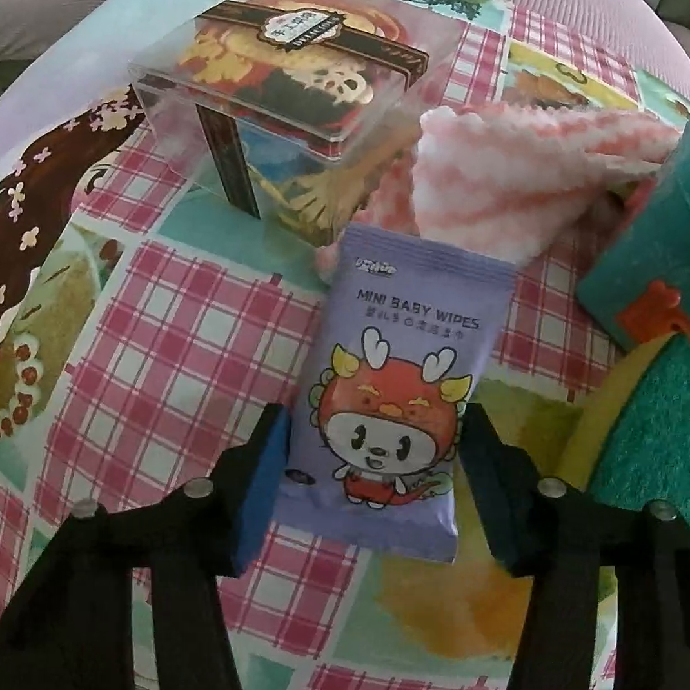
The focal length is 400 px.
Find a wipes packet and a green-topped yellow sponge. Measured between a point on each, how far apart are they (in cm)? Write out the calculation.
Wipes packet: at (413, 312), depth ≈ 12.3 cm
Green-topped yellow sponge: at (656, 431), depth ≈ 9.8 cm
Difference across the image ≈ 8.6 cm
Depth difference = 12.3 - 9.8 = 2.5 cm
Total distance = sqrt(difference across the image^2 + depth difference^2) = sqrt(8.6^2 + 2.5^2) = 9.0 cm
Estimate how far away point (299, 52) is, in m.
0.11
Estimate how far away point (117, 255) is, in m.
0.14
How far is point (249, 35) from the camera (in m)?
0.11
